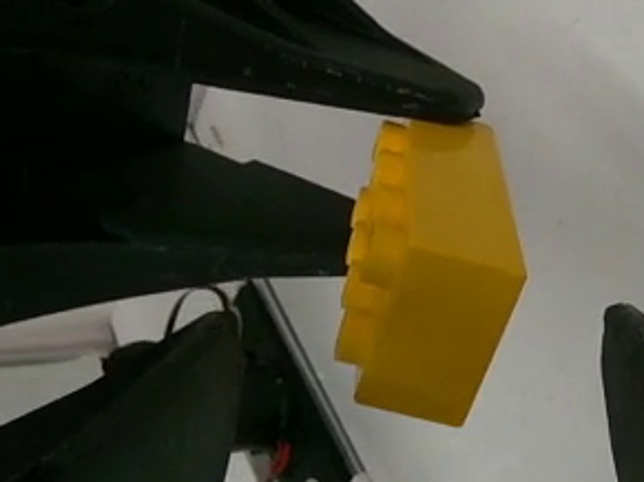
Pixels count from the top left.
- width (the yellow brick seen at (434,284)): 29 mm
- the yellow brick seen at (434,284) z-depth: 134 mm
